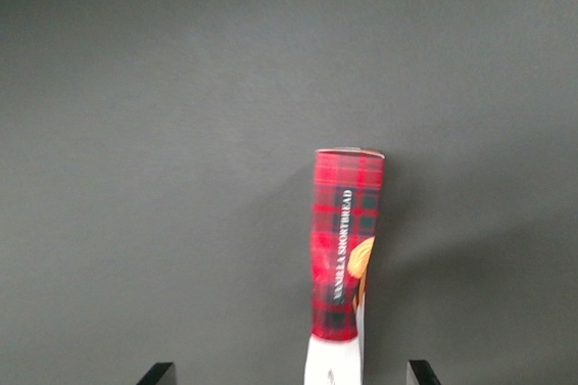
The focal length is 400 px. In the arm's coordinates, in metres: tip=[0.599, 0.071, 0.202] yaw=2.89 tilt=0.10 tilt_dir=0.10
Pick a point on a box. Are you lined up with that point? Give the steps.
Box: at (341, 283)
Where the gripper would land: (311, 290)
Gap right in the picture: about 0.019 m
Gap up in the picture: about 0.007 m
Picture right, in the arm's axes = (cos(yaw), sin(yaw)) = (cos(2.89), sin(2.89)) = (-0.969, 0.249)
Picture up, in the arm's axes = (-sin(yaw), cos(yaw)) = (-0.249, -0.969)
Move = gap right * picture right + gap up * picture up = 0.019 * (-0.969, 0.249) + 0.007 * (-0.249, -0.969) = (-0.020, -0.002) m
Target = tip + move = (0.599, 0.071) + (-0.020, -0.002) = (0.579, 0.069) m
Length of the move = sqrt((-0.020)^2 + (-0.002)^2) = 0.02010 m
Lined up (within 0.02 m)? 0.02010 >= 0.02, so no
